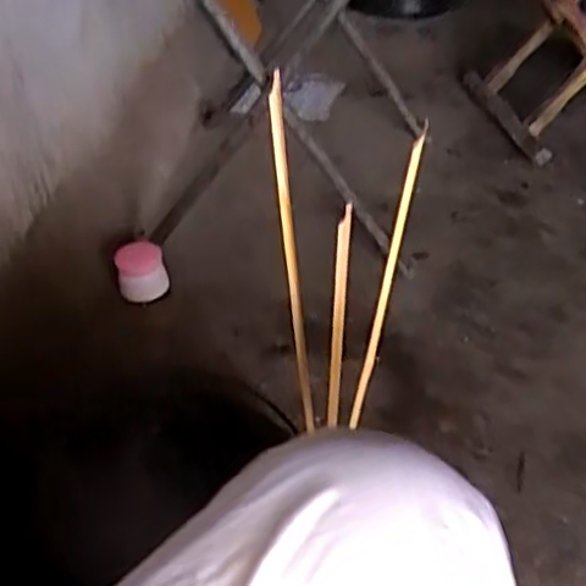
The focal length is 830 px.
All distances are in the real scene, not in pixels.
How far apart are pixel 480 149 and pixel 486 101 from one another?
16.1cm

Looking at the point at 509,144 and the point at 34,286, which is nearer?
the point at 34,286

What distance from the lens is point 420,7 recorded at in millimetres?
1860

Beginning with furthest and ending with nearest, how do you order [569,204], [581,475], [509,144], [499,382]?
[509,144]
[569,204]
[499,382]
[581,475]

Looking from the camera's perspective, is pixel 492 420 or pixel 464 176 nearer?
pixel 492 420

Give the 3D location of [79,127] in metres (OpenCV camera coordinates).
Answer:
(-0.280, -0.218, 1.112)

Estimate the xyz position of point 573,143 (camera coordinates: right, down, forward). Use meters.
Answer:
(0.474, -0.253, 1.372)

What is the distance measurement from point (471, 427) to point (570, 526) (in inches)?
6.10

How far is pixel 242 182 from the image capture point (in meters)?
1.063

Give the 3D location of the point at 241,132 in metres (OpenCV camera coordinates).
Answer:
(-0.064, -0.198, 1.028)

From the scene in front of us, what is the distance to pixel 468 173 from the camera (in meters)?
1.237

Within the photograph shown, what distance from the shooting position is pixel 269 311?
1024mm

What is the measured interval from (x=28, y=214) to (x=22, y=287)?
0.085m

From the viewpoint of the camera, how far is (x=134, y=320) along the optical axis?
3.515ft

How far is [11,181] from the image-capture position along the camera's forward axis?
93.9 centimetres

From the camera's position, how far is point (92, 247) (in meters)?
1.068

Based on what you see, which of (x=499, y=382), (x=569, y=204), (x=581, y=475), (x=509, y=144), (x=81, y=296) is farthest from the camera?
(x=509, y=144)

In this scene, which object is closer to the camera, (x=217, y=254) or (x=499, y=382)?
(x=499, y=382)

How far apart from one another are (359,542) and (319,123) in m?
1.224

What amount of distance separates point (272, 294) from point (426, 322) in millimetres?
197

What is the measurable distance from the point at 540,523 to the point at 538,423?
0.410 feet

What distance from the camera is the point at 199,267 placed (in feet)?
3.499

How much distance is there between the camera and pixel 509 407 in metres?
0.896
